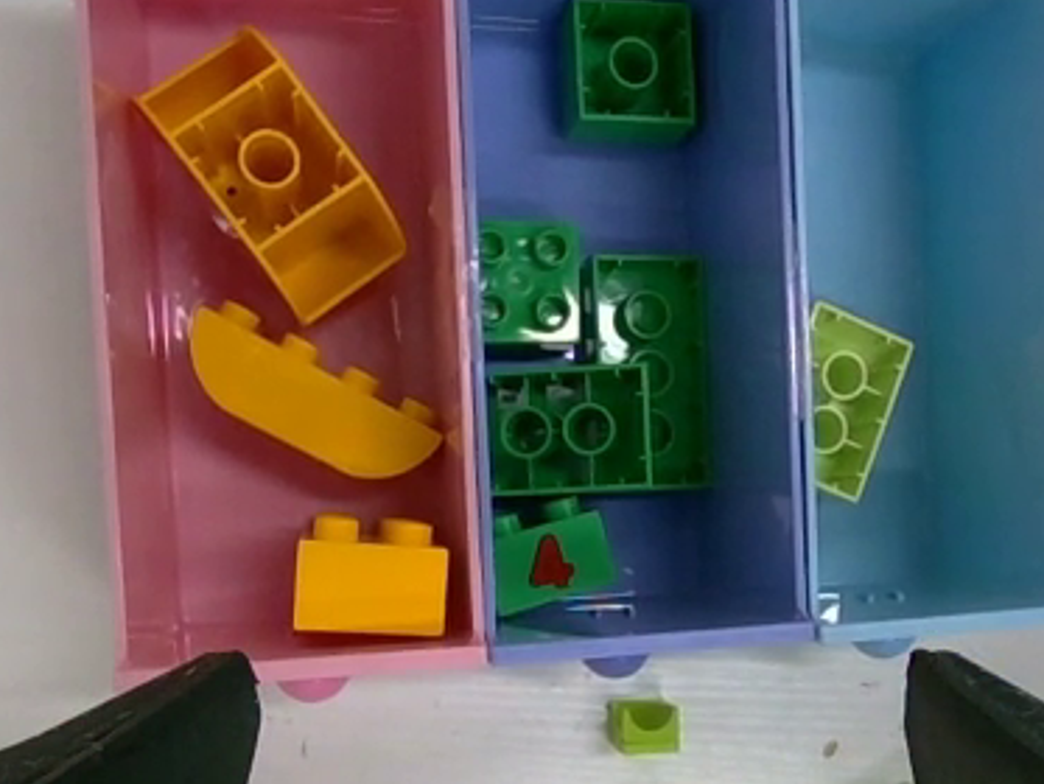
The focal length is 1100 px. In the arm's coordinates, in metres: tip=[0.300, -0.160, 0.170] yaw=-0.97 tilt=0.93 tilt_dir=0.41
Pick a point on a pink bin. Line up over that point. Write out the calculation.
Pink bin: pixel (370, 9)
Going straight down, the gripper lands at: (487, 638)
Offset right in the image ≈ -0.023 m
Offset up in the image ≈ 0.160 m
Image right, in the arm's axes = (cos(yaw), sin(yaw)) = (cos(-0.97), sin(-0.97)) = (0.565, -0.825)
Image up, in the arm's axes = (-sin(yaw), cos(yaw)) = (0.825, 0.565)
Move = offset right · image right + offset up · image up = -0.023 · (0.565, -0.825) + 0.160 · (0.825, 0.565) = (0.119, 0.109) m
Goal = tip + move = (0.300, -0.160) + (0.119, 0.109) = (0.419, -0.051) m
Length of the move = √(0.119² + 0.109²) = 0.161 m
Lined up before moving (within 0.02 m)? 0.161 ≥ 0.02, so no
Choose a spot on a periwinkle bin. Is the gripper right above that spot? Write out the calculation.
Periwinkle bin: pixel (524, 149)
Going straight down, the gripper lands at: (487, 638)
Offset right in the image ≈ 0.018 m
Offset up in the image ≈ 0.129 m
Image right, in the arm's axes = (cos(yaw), sin(yaw)) = (cos(-0.97), sin(-0.97)) = (0.565, -0.825)
Image up, in the arm's axes = (-sin(yaw), cos(yaw)) = (0.825, 0.565)
Move = offset right · image right + offset up · image up = 0.018 · (0.565, -0.825) + 0.129 · (0.825, 0.565) = (0.117, 0.058) m
Goal = tip + move = (0.300, -0.160) + (0.117, 0.058) = (0.417, -0.102) m
Length of the move = √(0.117² + 0.058²) = 0.131 m
Lined up (within 0.02 m)? 0.131 ≥ 0.02, so no
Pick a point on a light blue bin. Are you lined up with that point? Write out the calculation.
Light blue bin: pixel (944, 121)
Going straight down, the gripper lands at: (487, 638)
Offset right in the image ≈ 0.137 m
Offset up in the image ≈ 0.142 m
Image right, in the arm's axes = (cos(yaw), sin(yaw)) = (cos(-0.97), sin(-0.97)) = (0.565, -0.825)
Image up, in the arm's axes = (-sin(yaw), cos(yaw)) = (0.825, 0.565)
Move = offset right · image right + offset up · image up = 0.137 · (0.565, -0.825) + 0.142 · (0.825, 0.565) = (0.195, -0.033) m
Goal = tip + move = (0.300, -0.160) + (0.195, -0.033) = (0.495, -0.193) m
Length of the move = √(0.195² + (-0.033)²) = 0.198 m
Lined up (within 0.02 m)? 0.198 ≥ 0.02, so no
